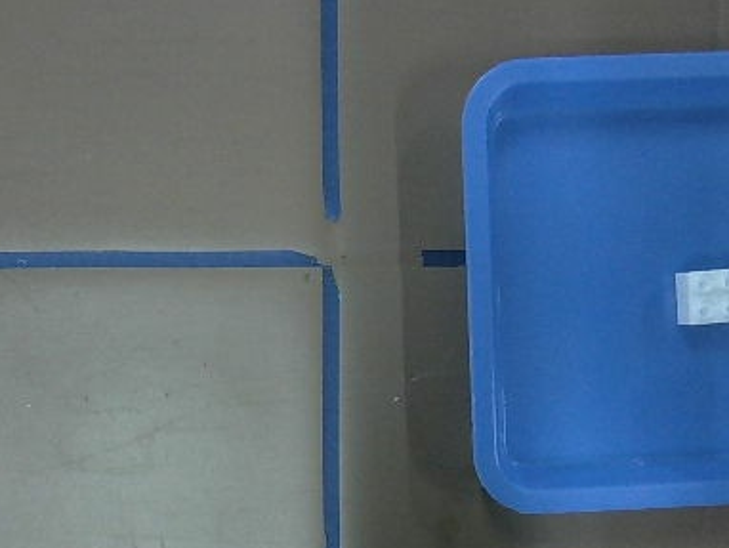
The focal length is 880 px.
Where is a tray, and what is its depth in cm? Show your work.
Pixel: (584, 287)
Edge pixels: (703, 54), (718, 503)
Apparent span = sqrt((718 - 703)^2 + (503 - 54)^2) = 449 px
Physical span ≈ 26.2 cm
Depth = focal length * physical span / apparent span = 880 * 26.2 / 449 = 51.3 cm
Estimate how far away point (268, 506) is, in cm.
55.2
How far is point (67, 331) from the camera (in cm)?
54.2
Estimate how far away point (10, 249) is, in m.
0.538
